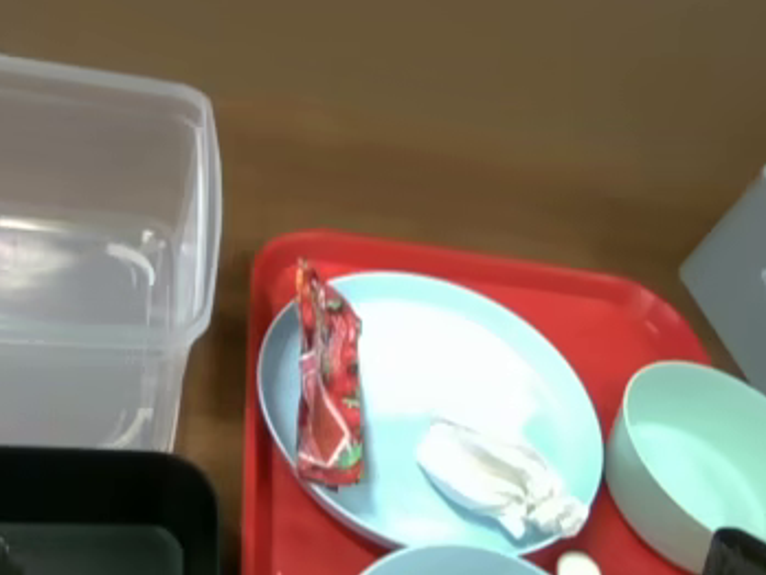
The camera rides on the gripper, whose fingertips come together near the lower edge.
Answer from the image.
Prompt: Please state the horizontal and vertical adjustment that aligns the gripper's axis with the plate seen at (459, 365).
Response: To center the plate seen at (459, 365) on the tool axis, the gripper moves 0.057 metres right and 0.137 metres down.

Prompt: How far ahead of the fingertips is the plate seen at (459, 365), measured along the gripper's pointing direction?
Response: Projected onto the approach axis, the distance from the fingertips to the plate seen at (459, 365) comes to 0.289 metres.

